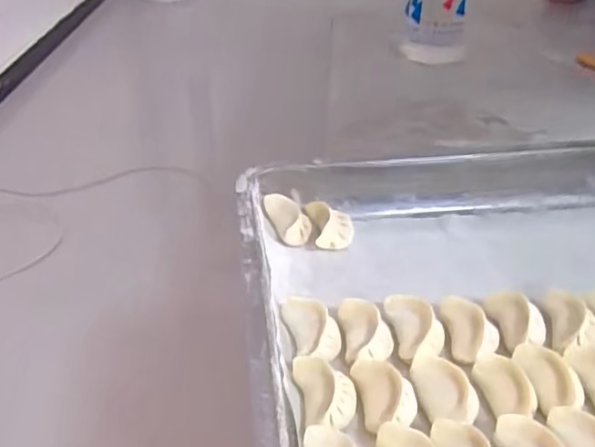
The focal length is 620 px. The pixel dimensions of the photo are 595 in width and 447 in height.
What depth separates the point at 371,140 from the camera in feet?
2.38

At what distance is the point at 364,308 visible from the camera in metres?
0.41

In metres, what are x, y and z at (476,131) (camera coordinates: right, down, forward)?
(0.204, -0.102, 0.729)

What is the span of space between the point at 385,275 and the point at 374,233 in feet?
0.15

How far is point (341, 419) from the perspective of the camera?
352 millimetres

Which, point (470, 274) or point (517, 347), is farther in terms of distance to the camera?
point (470, 274)

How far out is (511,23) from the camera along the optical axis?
1123mm

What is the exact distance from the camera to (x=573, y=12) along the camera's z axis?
3.576 feet

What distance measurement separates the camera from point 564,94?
83.3cm

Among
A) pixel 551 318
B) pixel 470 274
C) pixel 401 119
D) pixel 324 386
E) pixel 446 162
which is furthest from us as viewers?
pixel 401 119

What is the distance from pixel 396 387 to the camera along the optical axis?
0.36 metres

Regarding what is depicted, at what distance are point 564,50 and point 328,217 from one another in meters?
0.77

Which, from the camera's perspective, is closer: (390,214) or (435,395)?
(435,395)

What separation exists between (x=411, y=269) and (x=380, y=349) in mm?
131

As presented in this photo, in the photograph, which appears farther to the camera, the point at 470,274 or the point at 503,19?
the point at 503,19

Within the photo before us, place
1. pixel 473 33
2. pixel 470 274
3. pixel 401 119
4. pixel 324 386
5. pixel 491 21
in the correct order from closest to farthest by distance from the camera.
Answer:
pixel 324 386 < pixel 470 274 < pixel 401 119 < pixel 473 33 < pixel 491 21

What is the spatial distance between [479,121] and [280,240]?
1.122 feet

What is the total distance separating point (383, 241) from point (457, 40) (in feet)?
1.58

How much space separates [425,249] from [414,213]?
45 millimetres

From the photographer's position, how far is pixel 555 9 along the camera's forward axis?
3.573 feet

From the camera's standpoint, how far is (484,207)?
22.06 inches

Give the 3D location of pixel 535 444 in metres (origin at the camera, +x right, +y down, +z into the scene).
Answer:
(0.131, 0.122, 0.331)

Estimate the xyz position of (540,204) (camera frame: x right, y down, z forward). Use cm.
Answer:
(21.5, -1.4, 55.7)
